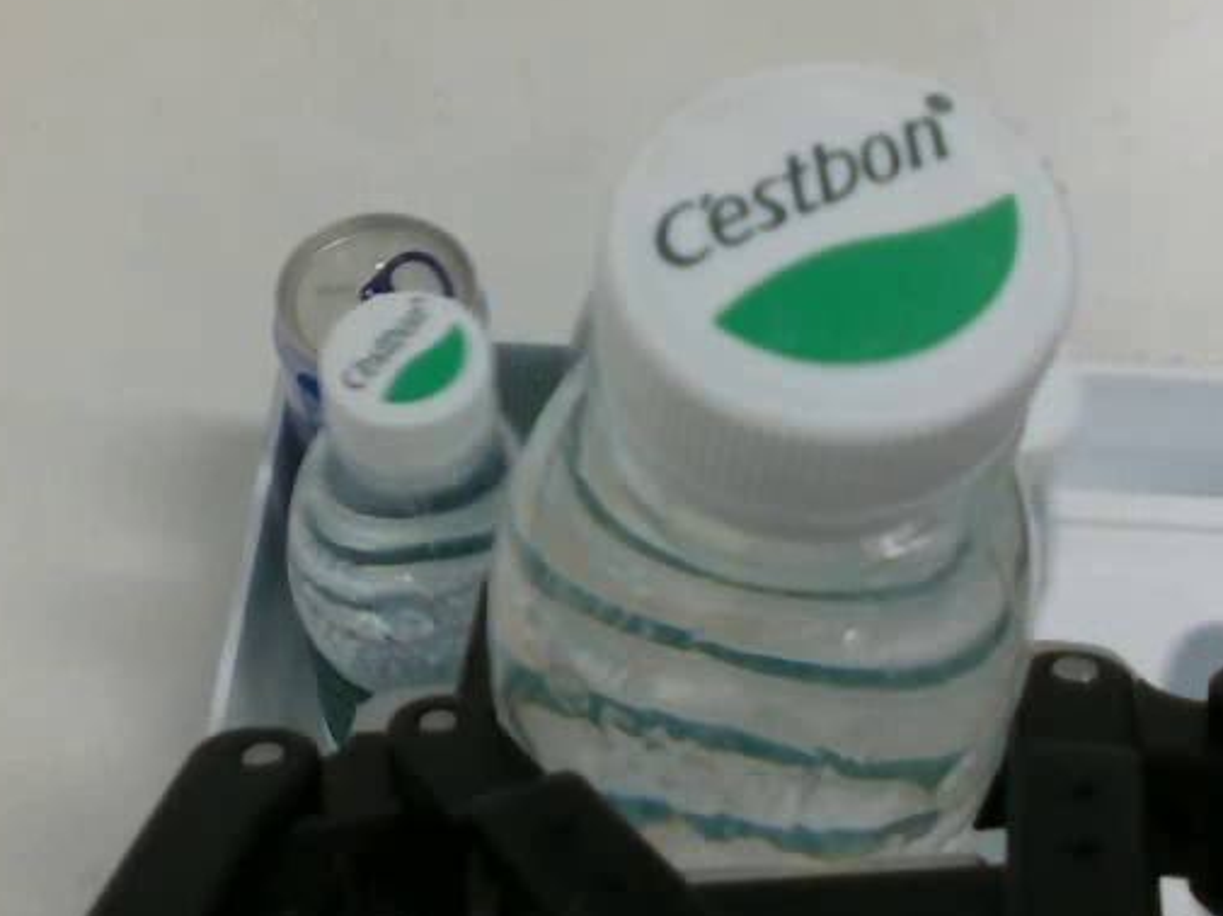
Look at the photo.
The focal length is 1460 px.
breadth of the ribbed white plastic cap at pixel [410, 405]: 0.032 metres
